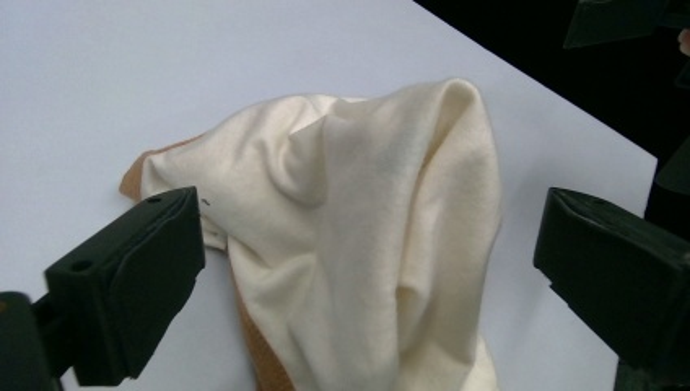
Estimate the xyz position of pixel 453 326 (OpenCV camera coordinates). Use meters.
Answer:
(0.032, 0.039, 0.104)

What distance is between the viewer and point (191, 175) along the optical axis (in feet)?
0.456

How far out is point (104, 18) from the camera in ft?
0.750

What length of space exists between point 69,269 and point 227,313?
0.306 feet

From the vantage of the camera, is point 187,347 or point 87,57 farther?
point 87,57

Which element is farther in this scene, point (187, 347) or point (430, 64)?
point (430, 64)

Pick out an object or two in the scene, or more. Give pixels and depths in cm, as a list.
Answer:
- cloth (366, 245): 9.2 cm

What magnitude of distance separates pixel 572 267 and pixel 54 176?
0.196 metres

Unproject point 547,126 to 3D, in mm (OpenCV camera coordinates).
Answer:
(188, -64, 326)

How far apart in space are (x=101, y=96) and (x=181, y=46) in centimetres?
6.9

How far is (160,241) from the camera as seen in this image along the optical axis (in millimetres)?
74

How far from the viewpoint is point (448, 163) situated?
3.48 inches

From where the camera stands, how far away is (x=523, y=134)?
0.991 ft

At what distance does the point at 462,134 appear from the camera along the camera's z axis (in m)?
0.086

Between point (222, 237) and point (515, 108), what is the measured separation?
290mm

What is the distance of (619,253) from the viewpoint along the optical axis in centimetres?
6.4

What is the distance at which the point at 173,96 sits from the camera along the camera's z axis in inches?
8.08

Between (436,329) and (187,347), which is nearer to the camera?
(436,329)
